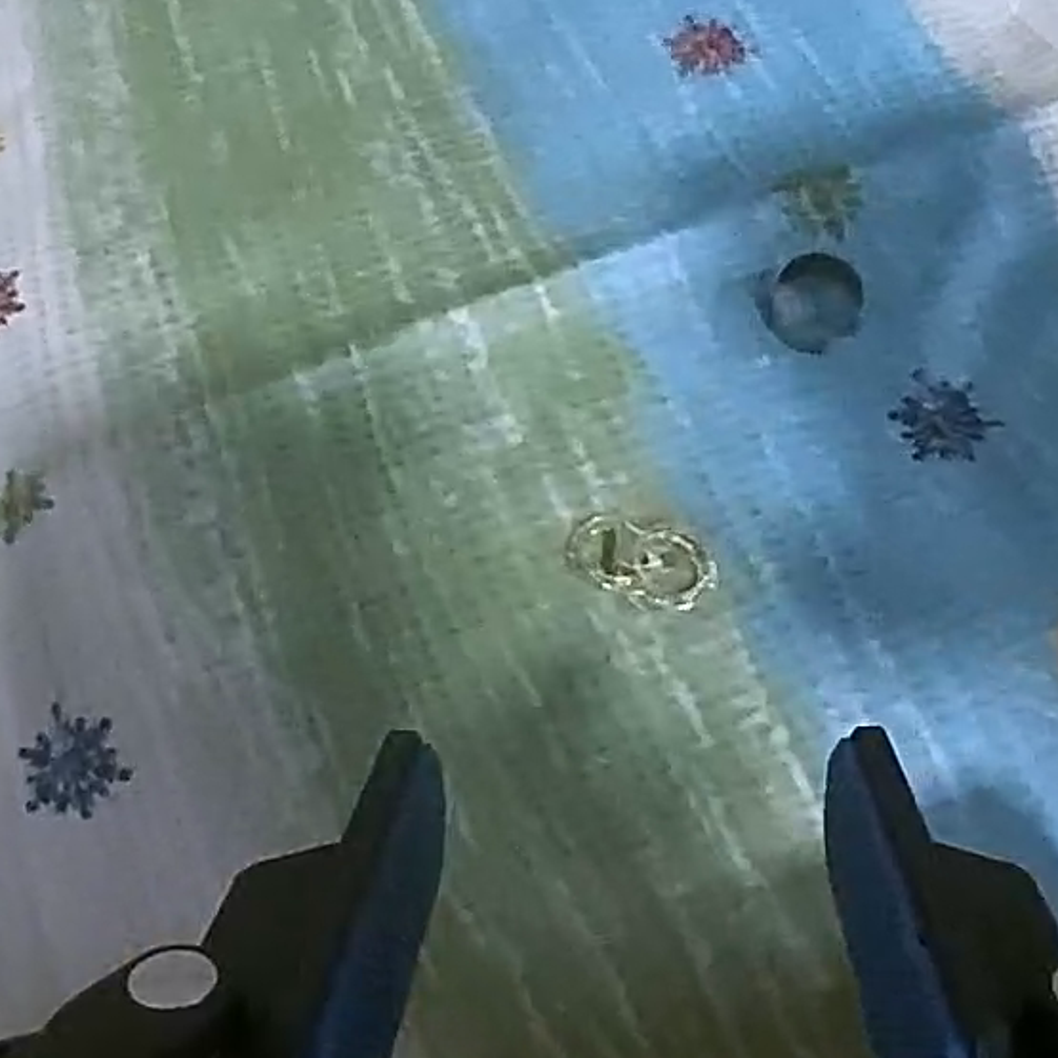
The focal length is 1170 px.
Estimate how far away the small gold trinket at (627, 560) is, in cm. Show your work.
Physical span: about 2.9 cm
Edge pixels: (566, 549), (717, 578)
Span in the image = sqrt((717 - 566)^2 + (578 - 549)^2) = 154 px
Depth = focal length * physical span / span in the image = 1170 * 2.9 / 154 = 22.0 cm
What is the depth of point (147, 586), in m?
0.217
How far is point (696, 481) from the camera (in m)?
0.231
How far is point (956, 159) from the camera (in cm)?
26.9
